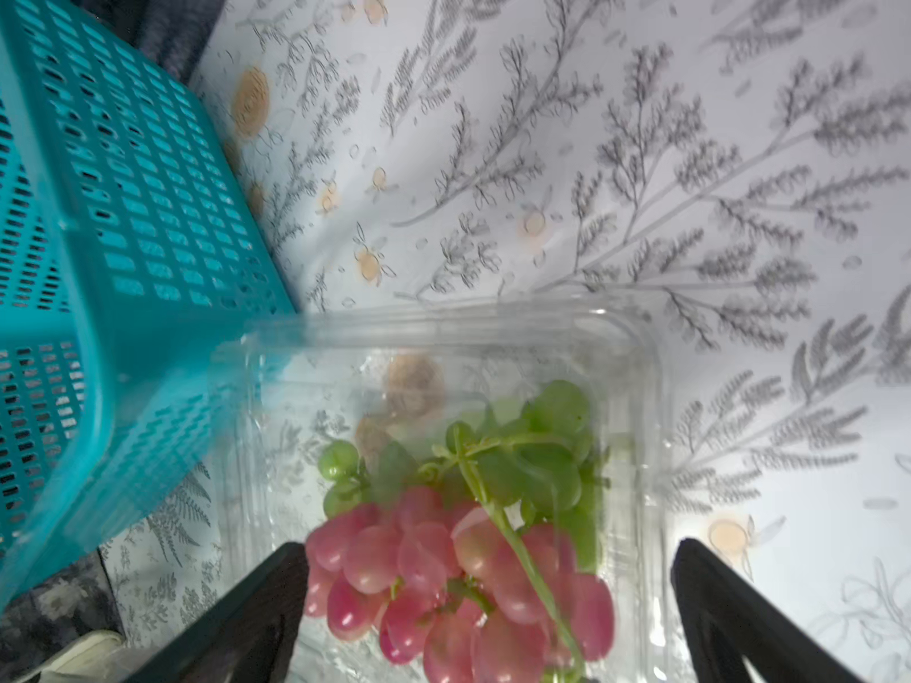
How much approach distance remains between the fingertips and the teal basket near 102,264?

7.2 centimeters

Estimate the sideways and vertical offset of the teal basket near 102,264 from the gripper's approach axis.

14.0 centimeters to the left / 5.0 centimeters up

